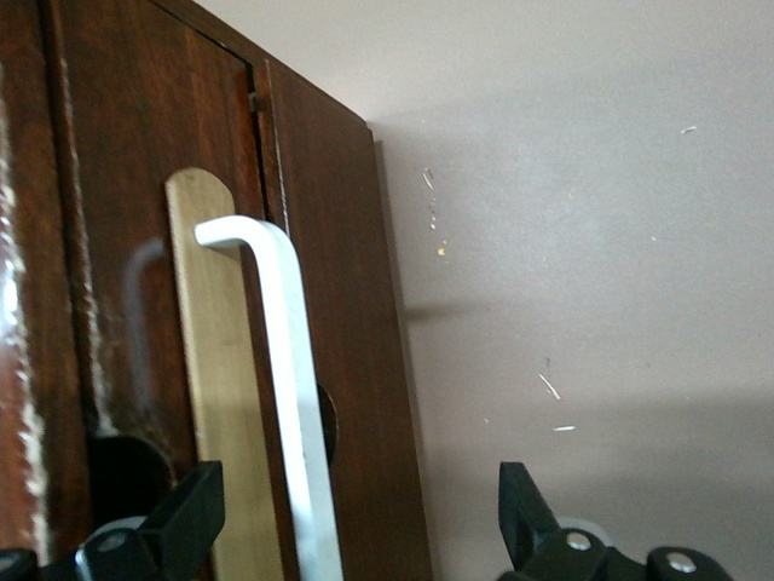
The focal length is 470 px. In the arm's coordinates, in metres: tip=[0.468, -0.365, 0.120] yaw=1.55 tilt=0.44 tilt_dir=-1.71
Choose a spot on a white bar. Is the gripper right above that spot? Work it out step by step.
White bar: pixel (284, 362)
Where the gripper would land: (361, 473)
Offset right in the image: about -0.011 m
Offset up in the image: about 0.043 m
Image right, in the arm's axes = (cos(yaw), sin(yaw)) = (cos(1.55), sin(1.55)) = (0.021, 1.000)
Image up, in the arm's axes = (-sin(yaw), cos(yaw)) = (-1.000, 0.021)
Move = offset right * image right + offset up * image up = -0.011 * (0.021, 1.000) + 0.043 * (-1.000, 0.021) = (-0.043, -0.010) m
New position = tip + move = (0.468, -0.365) + (-0.043, -0.010) = (0.425, -0.375) m
Distance to move = sqrt((-0.043)^2 + (-0.010)^2) = 0.044 m
Lined up (within 0.02 m)? 0.044 >= 0.02, so no
